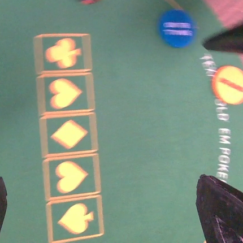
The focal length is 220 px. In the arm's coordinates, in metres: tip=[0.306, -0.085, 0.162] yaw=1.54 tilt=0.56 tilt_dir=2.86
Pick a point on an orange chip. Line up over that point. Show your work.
Orange chip: at (230, 85)
Where the gripper would land: (80, 156)
Error right in the image ≈ 0.192 m
Error up in the image ≈ 0.085 m
Image right, in the arm's axes = (cos(yaw), sin(yaw)) = (cos(1.54), sin(1.54)) = (0.031, 1.000)
Image up, in the arm's axes = (-sin(yaw), cos(yaw)) = (-1.000, 0.031)
Move = error right · image right + error up · image up = 0.192 · (0.031, 1.000) + 0.085 · (-1.000, 0.031) = (-0.079, 0.195) m
New position = tip + move = (0.306, -0.085) + (-0.079, 0.195) = (0.227, 0.110) m
Distance to move = √((-0.079)² + 0.195²) = 0.210 m
Already lined up (within 0.02 m)? 0.210 ≥ 0.02, so no
